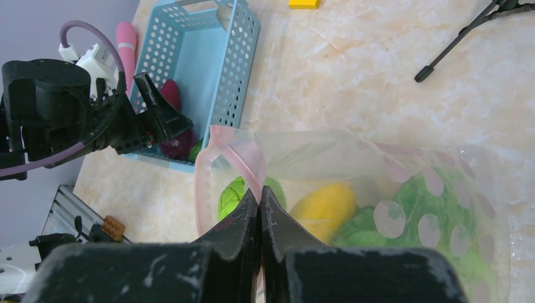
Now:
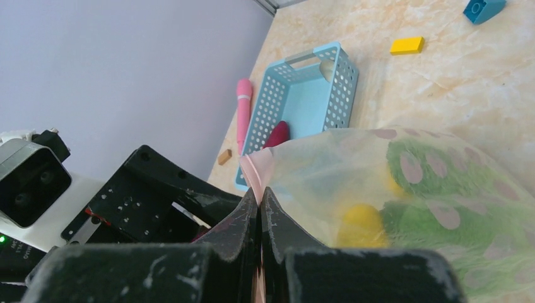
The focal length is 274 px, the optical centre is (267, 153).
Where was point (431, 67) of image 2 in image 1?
[327, 25]
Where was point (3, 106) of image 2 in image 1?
out of view
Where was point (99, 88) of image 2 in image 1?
out of view
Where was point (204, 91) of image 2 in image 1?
[70, 35]
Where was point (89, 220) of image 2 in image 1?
moved
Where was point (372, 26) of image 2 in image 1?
out of view
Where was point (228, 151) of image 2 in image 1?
hidden
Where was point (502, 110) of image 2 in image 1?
[385, 75]
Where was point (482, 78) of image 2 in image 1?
[371, 42]
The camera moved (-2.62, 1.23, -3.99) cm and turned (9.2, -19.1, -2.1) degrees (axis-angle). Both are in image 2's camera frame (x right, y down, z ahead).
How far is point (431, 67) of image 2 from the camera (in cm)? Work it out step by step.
In image 1: (327, 25)
Lens distortion: small
Corrected for the turn = (327, 25) rotated by (-9.2, 19.1, 2.1) degrees = (431, 66)
Disparity in y = 66 - 67 = -1 px, too small to triangulate
Depth by eye: about 43.4 cm
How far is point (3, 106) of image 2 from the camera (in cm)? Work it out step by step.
In image 1: out of view, so can't triangulate
Depth by eye: about 58.2 cm
